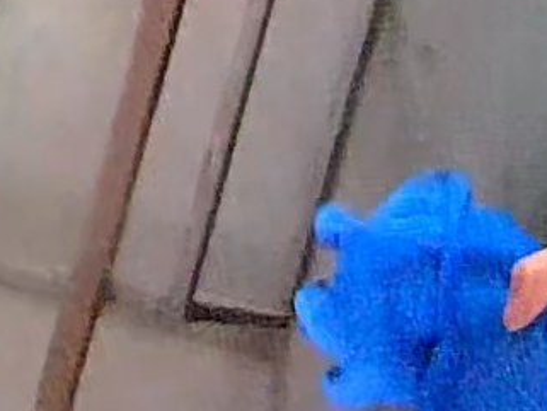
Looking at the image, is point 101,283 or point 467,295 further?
point 101,283

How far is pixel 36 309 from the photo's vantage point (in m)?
1.550

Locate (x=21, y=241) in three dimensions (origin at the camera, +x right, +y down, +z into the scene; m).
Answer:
(-0.391, 0.057, 1.557)

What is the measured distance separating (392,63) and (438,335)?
3.317 ft

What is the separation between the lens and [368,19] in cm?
144.7

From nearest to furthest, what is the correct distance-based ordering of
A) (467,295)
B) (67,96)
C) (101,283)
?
(467,295) < (101,283) < (67,96)

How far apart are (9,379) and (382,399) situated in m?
1.171

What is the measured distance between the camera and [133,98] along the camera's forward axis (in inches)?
41.12

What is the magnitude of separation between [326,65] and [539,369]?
3.242 feet

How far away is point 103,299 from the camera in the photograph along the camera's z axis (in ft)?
3.479

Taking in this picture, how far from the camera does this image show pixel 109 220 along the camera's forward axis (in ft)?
3.519

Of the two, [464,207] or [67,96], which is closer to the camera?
[464,207]

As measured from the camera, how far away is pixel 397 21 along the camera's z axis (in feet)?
4.841

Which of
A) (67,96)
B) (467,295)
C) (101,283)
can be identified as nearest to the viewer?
(467,295)

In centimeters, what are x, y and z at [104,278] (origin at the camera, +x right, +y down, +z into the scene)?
(-18.0, 8.0, 106.5)

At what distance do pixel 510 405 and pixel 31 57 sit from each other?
123.2 cm

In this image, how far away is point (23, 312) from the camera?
1.557m

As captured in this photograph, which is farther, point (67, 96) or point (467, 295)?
point (67, 96)

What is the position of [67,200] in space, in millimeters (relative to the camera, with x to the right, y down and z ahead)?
(-315, -7, 1533)

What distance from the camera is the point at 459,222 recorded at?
482 millimetres

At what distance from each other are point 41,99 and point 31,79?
3.8 cm

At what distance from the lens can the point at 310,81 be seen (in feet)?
4.536

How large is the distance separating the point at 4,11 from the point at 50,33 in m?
0.107
